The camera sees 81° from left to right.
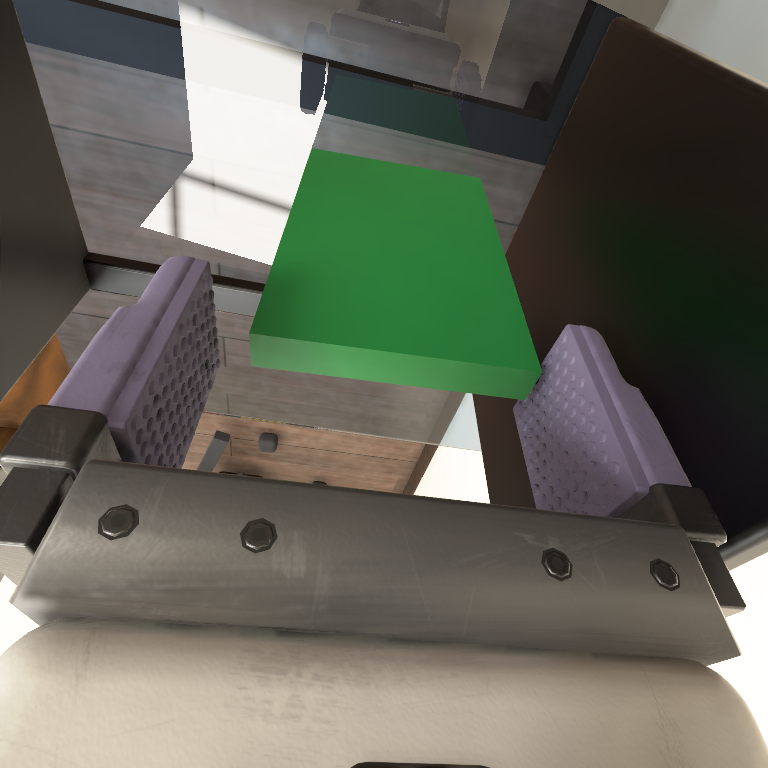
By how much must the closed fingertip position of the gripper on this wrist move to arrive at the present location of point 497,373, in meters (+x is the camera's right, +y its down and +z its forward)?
(0.032, 0.008, -0.005)

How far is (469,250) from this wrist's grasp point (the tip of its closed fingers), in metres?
0.06

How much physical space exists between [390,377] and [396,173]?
0.12 meters

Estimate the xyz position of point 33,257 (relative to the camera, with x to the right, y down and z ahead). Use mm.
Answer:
(-156, -56, 200)

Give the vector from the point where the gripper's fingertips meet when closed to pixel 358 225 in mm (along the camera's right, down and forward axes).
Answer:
(-9, -46, 33)

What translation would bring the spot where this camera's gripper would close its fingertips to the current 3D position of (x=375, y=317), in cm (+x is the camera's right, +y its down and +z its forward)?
(-0.3, -0.8, -0.2)

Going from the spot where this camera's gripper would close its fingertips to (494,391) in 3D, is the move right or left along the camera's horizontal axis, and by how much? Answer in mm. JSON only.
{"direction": "right", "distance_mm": 32}

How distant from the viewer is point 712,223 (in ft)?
0.35

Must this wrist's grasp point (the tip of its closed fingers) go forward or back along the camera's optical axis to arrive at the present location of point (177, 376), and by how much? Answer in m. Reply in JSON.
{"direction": "back", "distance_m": 0.032}

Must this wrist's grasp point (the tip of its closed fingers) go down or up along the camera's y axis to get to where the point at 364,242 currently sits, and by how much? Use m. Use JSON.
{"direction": "up", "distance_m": 0.038}

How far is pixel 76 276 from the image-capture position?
0.772ft

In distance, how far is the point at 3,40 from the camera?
165 millimetres

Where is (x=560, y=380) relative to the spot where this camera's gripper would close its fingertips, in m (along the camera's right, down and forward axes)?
(0.048, 0.010, -0.008)

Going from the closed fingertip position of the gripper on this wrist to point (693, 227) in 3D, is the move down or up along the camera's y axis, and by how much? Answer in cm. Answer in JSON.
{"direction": "up", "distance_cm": 2.8}

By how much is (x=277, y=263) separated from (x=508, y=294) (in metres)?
0.07

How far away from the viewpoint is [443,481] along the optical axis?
4.822ft

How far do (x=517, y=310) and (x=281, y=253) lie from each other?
0.254ft

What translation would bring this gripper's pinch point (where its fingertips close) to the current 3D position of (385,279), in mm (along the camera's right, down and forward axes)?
(0, -22, 12)

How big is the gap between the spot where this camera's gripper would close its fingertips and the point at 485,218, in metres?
0.09

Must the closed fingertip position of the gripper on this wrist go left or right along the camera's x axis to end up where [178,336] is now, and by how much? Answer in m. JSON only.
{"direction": "left", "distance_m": 0.044}
